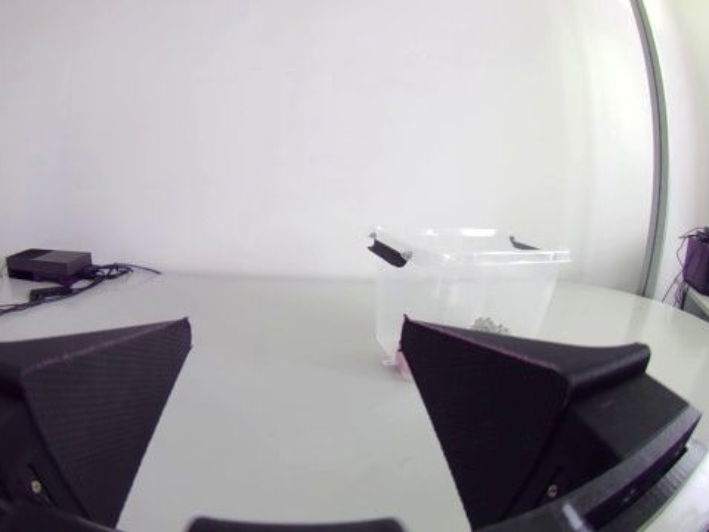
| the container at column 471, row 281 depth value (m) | 0.381 |
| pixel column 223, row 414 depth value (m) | 0.319 |
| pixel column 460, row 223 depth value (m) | 0.852 |
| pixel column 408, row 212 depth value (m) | 0.819 |
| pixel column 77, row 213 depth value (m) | 0.663 |
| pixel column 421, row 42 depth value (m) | 0.708 |
